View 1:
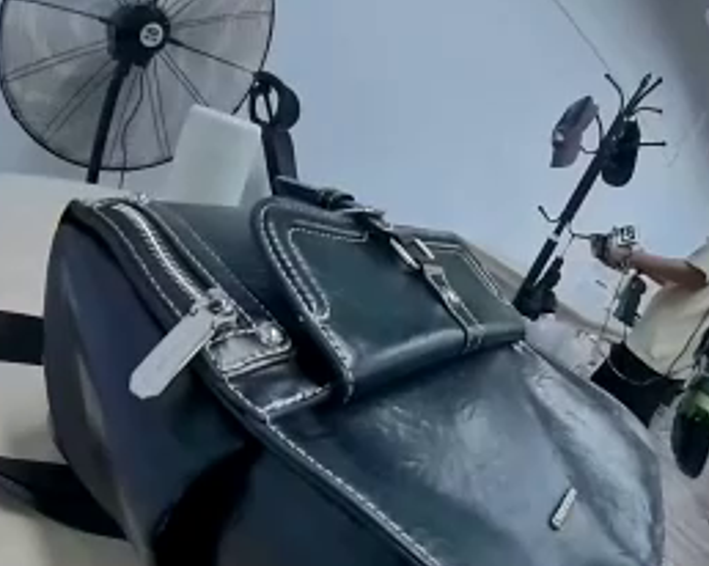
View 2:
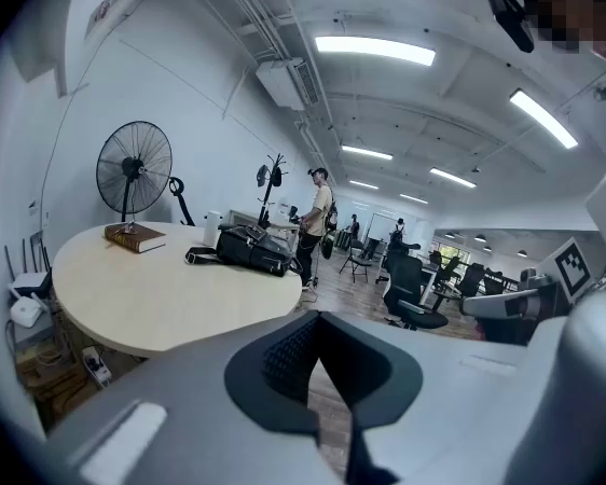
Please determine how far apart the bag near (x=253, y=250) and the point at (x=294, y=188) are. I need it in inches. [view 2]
Somewhere around 161.1 inches.

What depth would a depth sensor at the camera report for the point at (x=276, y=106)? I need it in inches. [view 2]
About 103.0 inches.

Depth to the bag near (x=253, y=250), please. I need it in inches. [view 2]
Depth: 25.5 inches.

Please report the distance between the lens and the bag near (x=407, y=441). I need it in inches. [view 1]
5.5 inches or so.

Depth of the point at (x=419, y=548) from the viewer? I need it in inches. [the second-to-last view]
Approximately 3.6 inches.

